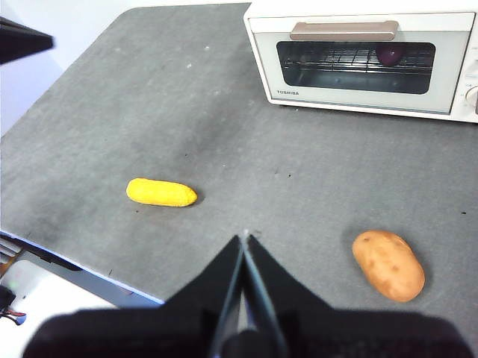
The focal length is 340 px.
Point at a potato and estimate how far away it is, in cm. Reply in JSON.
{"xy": [388, 265], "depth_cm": 38.2}
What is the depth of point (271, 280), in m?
0.09
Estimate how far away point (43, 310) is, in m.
0.53
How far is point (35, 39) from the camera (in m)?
0.30
